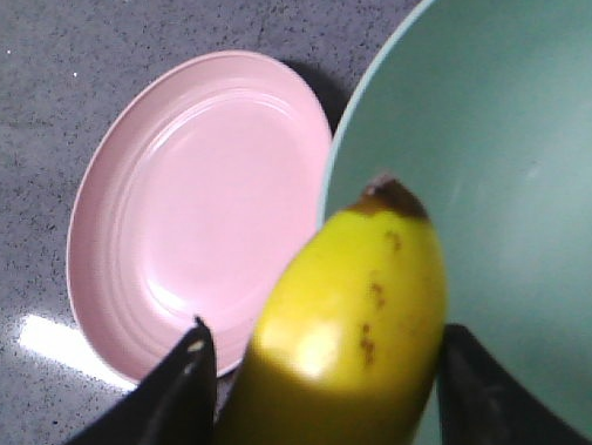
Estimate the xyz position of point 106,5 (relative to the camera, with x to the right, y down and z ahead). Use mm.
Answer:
(-153, -175, 472)

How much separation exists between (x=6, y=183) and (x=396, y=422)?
0.448 m

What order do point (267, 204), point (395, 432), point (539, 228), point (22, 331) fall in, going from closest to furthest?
point (395, 432) → point (539, 228) → point (267, 204) → point (22, 331)

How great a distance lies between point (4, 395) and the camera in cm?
39.4

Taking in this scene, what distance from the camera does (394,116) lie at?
207 mm

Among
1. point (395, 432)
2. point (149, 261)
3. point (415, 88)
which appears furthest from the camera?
point (149, 261)

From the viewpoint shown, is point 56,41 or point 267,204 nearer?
point 267,204

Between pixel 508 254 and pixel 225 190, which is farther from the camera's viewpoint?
pixel 225 190

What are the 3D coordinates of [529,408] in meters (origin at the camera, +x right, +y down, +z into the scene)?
(0.034, 0.027, 0.083)

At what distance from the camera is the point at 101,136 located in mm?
422

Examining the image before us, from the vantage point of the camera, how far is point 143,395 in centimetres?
9.0

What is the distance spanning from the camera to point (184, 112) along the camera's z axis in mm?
372

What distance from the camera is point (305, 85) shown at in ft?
0.961

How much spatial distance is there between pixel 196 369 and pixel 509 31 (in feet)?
0.553

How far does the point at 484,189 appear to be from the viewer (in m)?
0.231

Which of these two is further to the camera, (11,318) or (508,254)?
(11,318)

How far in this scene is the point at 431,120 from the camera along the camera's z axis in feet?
0.708

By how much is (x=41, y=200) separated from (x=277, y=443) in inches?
15.30

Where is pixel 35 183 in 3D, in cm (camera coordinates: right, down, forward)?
(-19.7, -3.0, 44.8)

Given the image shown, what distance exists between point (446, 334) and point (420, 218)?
0.074ft

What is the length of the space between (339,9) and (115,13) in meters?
0.213

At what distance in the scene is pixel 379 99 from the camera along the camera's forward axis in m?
0.201

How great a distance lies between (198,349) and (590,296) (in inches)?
6.64
